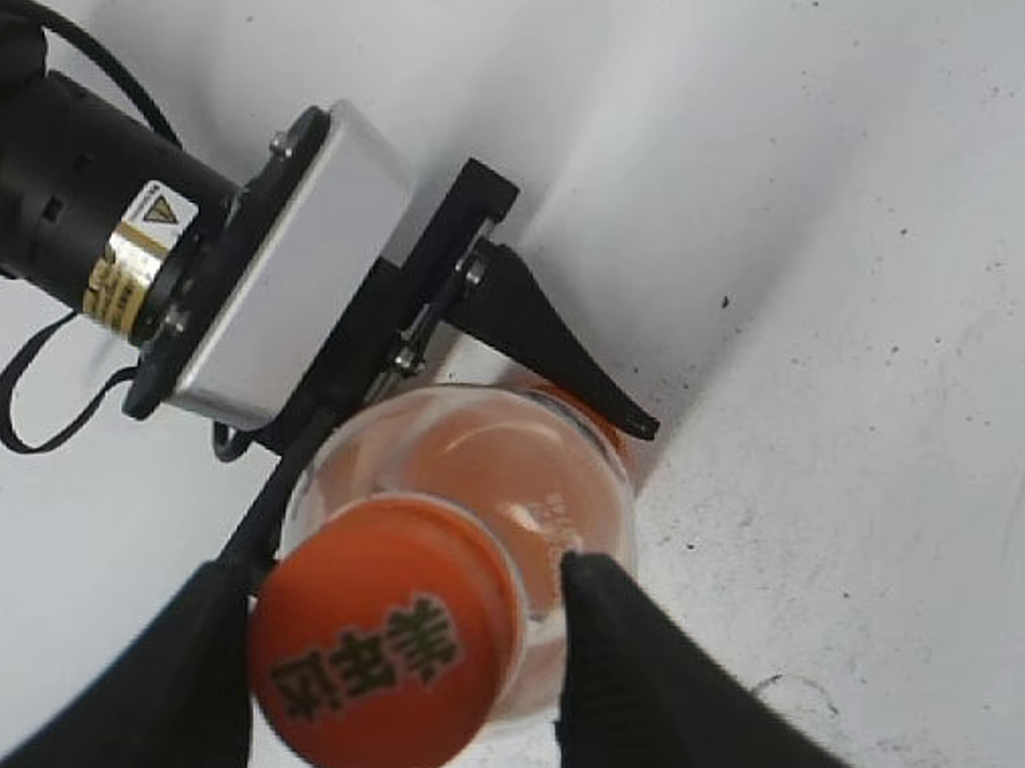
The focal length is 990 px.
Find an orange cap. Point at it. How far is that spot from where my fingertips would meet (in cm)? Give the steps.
Where the fingertips would meet: at (408, 641), depth: about 12.1 cm
Orange cap: at (383, 641), depth: about 10.4 cm
Forward = object depth - fingertip depth = 10.4 - 12.1 = -1.7 cm
Right of the fingertips: about -0.2 cm
Down from the fingertips: about -0.4 cm
Distance = sqrt(forward^2 + right^2 + down^2) = sqrt((-1.7)^2 + (-0.2)^2 + (-0.4)^2) = 1.8 cm
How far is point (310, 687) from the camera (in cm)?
10.4
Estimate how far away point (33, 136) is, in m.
0.263
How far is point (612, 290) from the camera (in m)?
0.334
